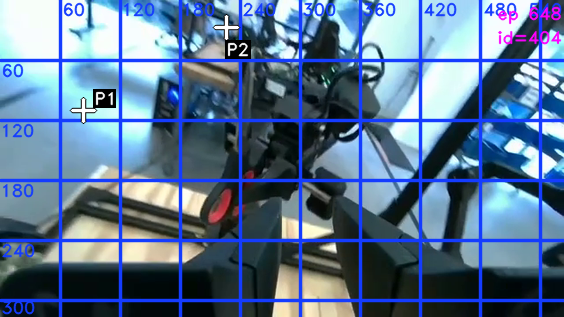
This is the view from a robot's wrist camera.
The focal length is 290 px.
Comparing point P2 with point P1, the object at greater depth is point P2.
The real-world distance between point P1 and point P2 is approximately 1.7 m.
